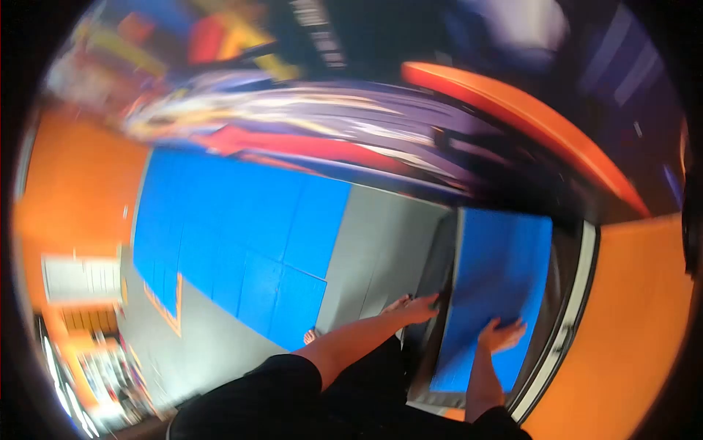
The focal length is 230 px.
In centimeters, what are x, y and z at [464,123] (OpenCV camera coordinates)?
(21.3, -19.8, 37.9)

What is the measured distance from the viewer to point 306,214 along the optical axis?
1.434 m

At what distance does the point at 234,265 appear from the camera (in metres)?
1.594

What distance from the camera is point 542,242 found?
539mm

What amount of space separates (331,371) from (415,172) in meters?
0.730

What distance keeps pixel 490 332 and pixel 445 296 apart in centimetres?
19.8

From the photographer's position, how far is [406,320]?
490 mm

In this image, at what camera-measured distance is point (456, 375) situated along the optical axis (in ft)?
1.863

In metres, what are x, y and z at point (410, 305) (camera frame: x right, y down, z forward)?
(0.134, 0.204, 0.520)

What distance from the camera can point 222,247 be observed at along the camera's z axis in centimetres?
164.3

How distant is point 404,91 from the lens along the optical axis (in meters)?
0.356

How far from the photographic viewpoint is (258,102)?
0.526 meters

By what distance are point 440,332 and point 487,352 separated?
7.02 inches

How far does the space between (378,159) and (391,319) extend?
712 millimetres

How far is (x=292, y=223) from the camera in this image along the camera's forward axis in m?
1.459

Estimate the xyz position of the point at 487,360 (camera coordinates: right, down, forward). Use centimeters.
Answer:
(37.7, 39.7, 47.7)
